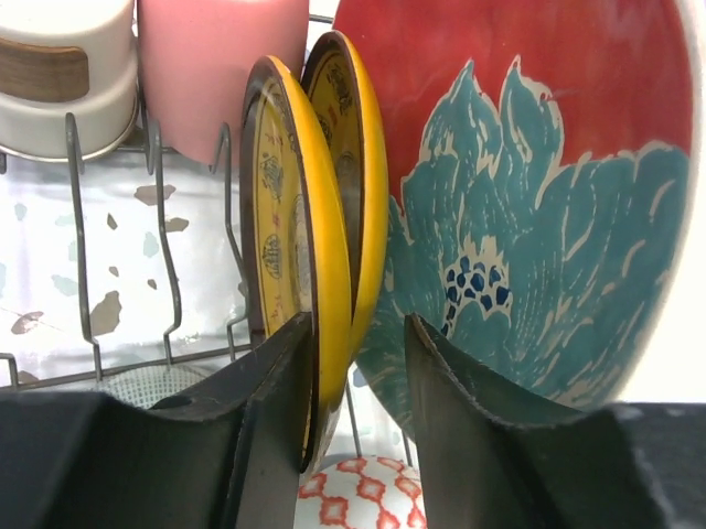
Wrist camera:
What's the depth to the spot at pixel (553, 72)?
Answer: 11.8 centimeters
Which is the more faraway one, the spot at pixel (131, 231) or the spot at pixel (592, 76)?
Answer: the spot at pixel (131, 231)
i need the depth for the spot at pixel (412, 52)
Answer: 17.9 centimeters
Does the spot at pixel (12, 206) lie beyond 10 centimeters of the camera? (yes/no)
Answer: yes
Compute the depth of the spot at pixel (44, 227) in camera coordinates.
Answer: 21.7 centimeters
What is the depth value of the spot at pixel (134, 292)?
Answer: 22.9 centimeters
